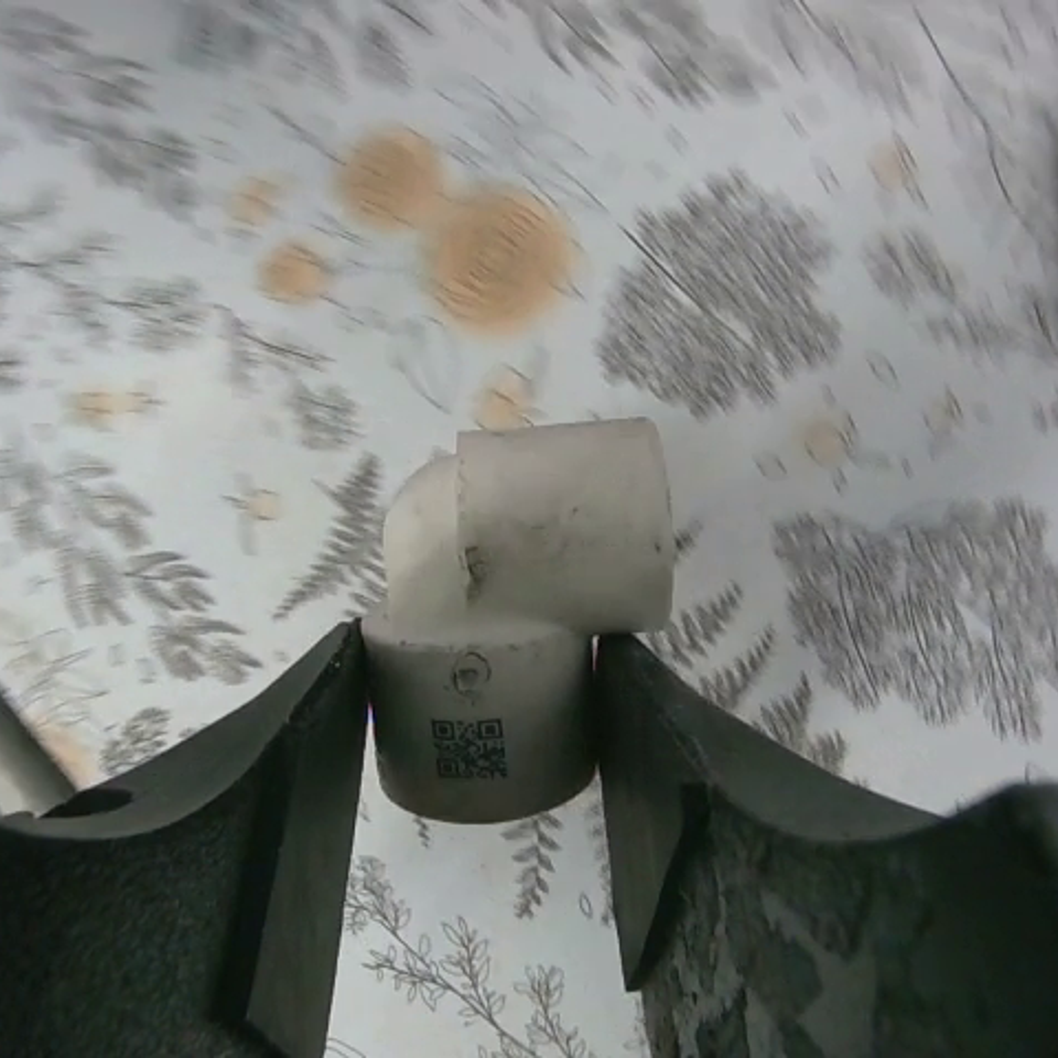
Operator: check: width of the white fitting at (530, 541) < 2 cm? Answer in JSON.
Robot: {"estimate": false}
